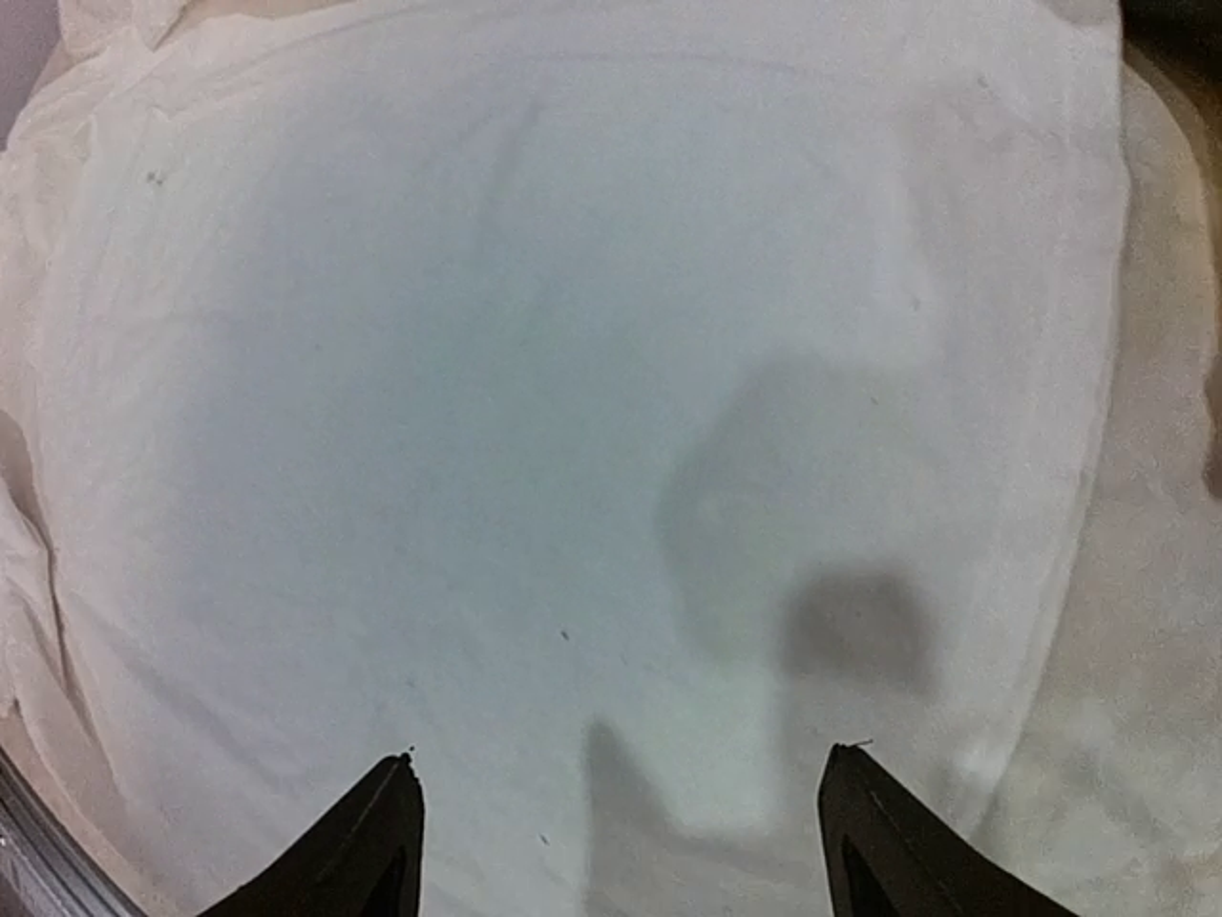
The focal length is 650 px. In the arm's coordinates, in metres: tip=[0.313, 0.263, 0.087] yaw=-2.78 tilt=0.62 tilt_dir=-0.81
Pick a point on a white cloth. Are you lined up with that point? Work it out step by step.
White cloth: at (569, 402)
Going straight down, the gripper lands at: (699, 687)
Gap right in the picture ≈ -0.034 m
Gap up in the picture ≈ 0.081 m
Picture right, in the arm's axes = (cos(yaw), sin(yaw)) = (cos(-2.78), sin(-2.78)) = (-0.935, -0.354)
Picture up, in the arm's axes = (-sin(yaw), cos(yaw)) = (0.354, -0.935)
Move = gap right × picture right + gap up × picture up = -0.034 × (-0.935, -0.354) + 0.081 × (0.354, -0.935) = (0.060, -0.064) m
Target = tip + move = (0.313, 0.263) + (0.060, -0.064) = (0.373, 0.199) m
Length of the move = √(0.060² + (-0.064)²) = 0.088 m
Lined up (within 0.02 m)? 0.088 ≥ 0.02, so no
